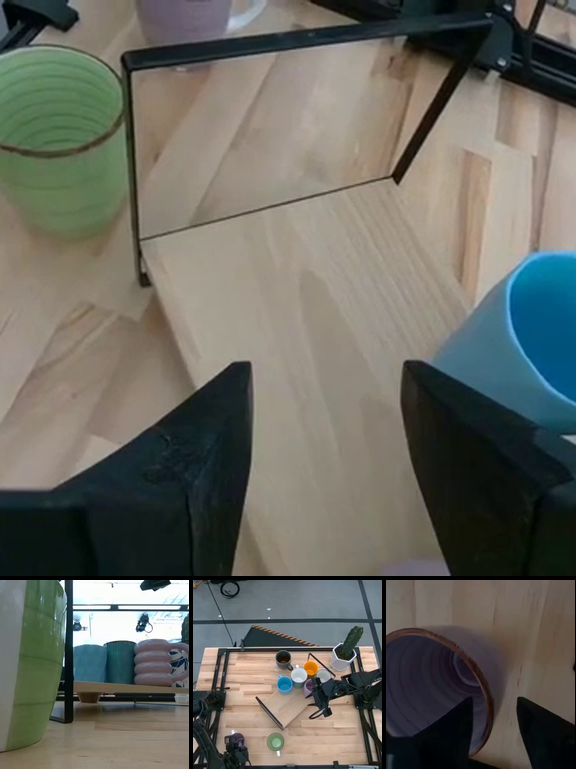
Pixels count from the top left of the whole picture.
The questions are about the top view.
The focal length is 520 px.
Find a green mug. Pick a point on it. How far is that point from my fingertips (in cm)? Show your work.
Where the fingertips would meet: pixel (334, 379), depth ≈ 10.9 cm
Green mug: pixel (50, 136), depth ≈ 33.6 cm
Ahead = object depth − fingertip depth = 33.6 − 10.9 = 22.7 cm
Right of the fingertips ≈ -16.3 cm
Down from the fingertips ≈ -11.9 cm
Total distance = √(ahead² + right² + down²) = √(22.7² + (-16.3)² + (-11.9)²) = 30.4 cm
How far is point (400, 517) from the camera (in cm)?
28.2
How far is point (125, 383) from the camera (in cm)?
32.8
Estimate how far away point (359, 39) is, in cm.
25.1
